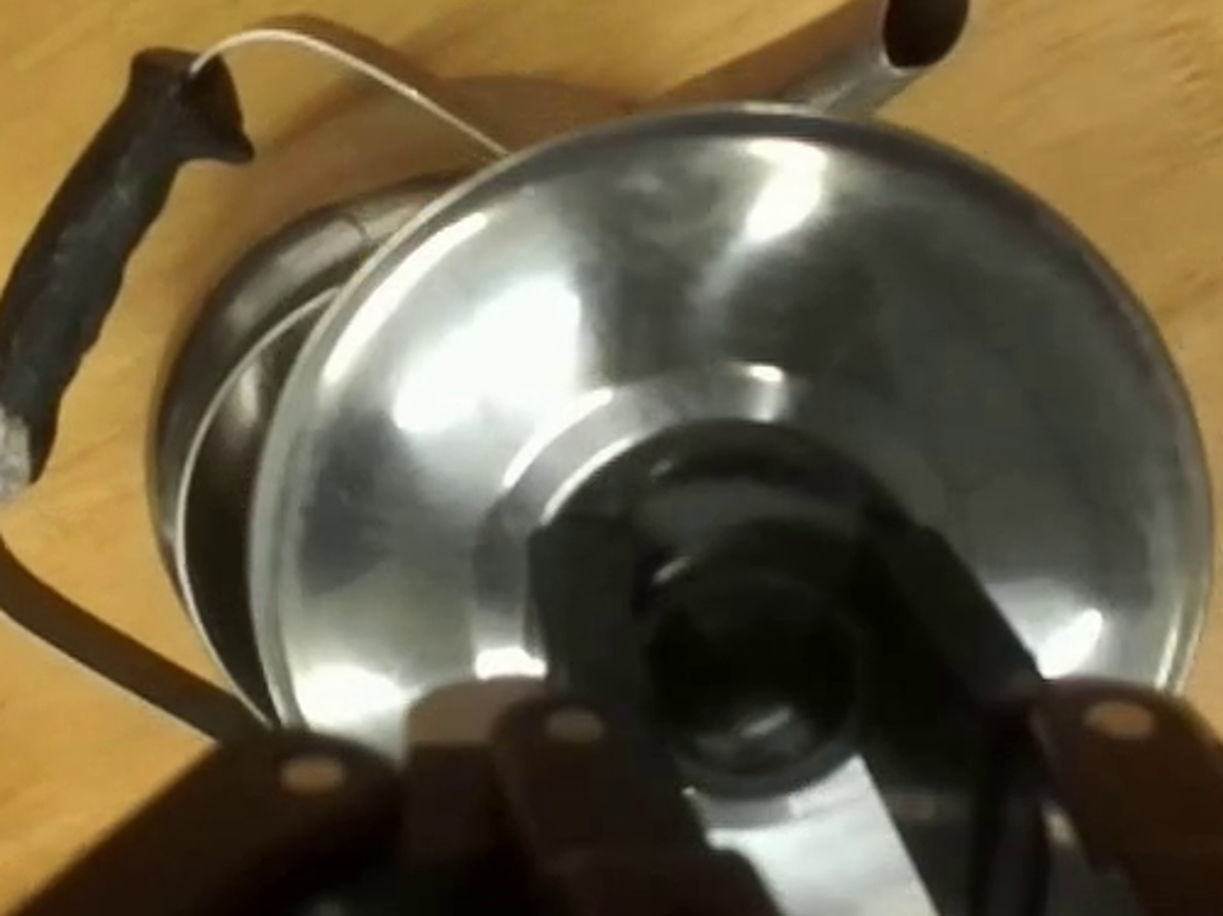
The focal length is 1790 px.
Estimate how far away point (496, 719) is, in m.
0.13
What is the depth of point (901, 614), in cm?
16.0
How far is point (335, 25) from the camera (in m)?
0.30
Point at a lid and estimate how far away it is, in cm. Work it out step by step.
Location: (735, 260)
Edges: (264, 454), (1174, 374)
Size in pixels = √((1174 - 264)² + (454 - 374)²) = 914 px
Actual size ≈ 9.0 cm
Depth = focal length · actual size / size in pixels = 1790 · 9.0 / 914 = 17.6 cm
